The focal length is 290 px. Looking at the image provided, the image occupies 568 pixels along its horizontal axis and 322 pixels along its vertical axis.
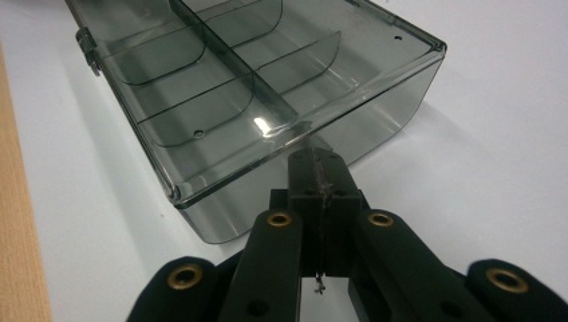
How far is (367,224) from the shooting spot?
7.1cm

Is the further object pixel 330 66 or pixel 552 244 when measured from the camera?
pixel 330 66

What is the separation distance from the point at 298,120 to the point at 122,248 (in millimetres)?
92

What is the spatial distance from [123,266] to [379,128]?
0.410 feet

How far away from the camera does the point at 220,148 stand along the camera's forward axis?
0.495 feet

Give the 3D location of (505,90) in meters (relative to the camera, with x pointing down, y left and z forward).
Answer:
(-0.042, -0.135, 0.175)

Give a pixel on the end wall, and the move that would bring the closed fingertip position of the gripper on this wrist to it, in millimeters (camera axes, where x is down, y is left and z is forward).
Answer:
(375, 128), offset (-21, -33, 18)

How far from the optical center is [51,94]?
17.9 cm

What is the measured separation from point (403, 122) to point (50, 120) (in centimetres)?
19.7

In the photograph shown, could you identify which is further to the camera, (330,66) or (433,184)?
(330,66)

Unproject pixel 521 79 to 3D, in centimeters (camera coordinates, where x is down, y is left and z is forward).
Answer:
(-5.0, -14.9, 18.0)

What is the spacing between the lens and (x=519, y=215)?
0.419 feet

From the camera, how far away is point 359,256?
71 millimetres

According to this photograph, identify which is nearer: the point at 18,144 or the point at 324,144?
the point at 324,144

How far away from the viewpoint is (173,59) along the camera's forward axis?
0.181 metres

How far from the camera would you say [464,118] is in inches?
6.37

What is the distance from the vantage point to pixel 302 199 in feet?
0.248
